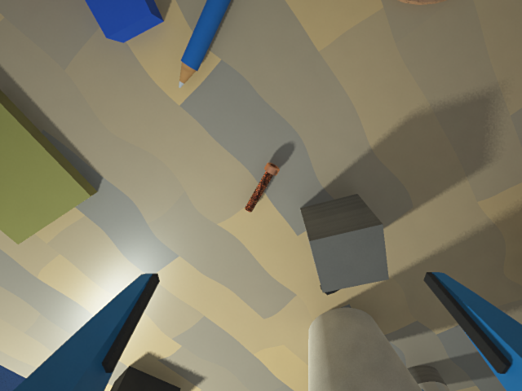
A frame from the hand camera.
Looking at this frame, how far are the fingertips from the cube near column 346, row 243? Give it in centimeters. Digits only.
5.4
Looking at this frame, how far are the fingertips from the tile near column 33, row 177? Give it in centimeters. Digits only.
17.7
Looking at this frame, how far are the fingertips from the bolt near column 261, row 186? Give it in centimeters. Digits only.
7.4
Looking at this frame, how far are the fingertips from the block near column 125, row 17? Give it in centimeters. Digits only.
14.0
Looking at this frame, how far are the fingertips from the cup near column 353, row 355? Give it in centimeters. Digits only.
11.9
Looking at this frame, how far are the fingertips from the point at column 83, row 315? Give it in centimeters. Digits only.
22.8
